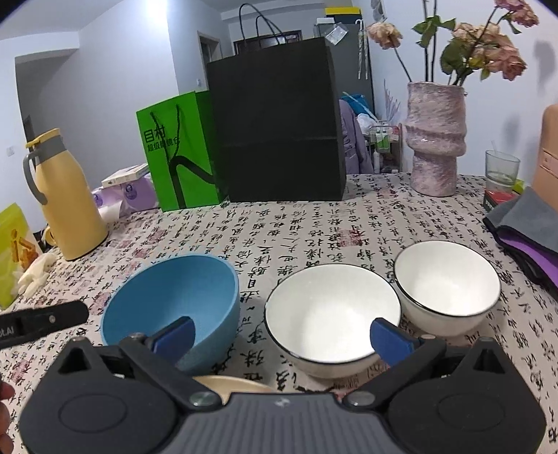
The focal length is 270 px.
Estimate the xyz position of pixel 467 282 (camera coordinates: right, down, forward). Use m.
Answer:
(0.213, 0.057, 0.244)

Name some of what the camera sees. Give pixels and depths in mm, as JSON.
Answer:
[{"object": "white bowls", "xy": [333, 317], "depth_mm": 261}]

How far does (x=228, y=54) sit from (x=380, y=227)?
16.153 ft

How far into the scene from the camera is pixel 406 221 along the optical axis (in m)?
0.432

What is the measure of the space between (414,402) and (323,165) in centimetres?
51.0

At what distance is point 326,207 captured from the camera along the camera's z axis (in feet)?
1.741

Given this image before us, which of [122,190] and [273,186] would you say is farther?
[122,190]

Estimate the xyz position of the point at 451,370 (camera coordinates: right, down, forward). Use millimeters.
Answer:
(58, 46, 67)

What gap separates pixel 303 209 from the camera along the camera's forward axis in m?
0.538

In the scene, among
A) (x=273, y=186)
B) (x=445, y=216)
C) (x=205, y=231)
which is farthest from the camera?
(x=273, y=186)

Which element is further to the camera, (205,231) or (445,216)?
(205,231)

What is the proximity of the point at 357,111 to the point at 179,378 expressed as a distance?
2696mm

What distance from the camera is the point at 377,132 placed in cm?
185.1

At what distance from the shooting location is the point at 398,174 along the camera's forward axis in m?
0.636

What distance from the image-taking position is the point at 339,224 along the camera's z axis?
469 millimetres

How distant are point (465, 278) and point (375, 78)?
2.887 meters

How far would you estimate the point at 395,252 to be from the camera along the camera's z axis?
1.207ft

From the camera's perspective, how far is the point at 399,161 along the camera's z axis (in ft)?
6.457
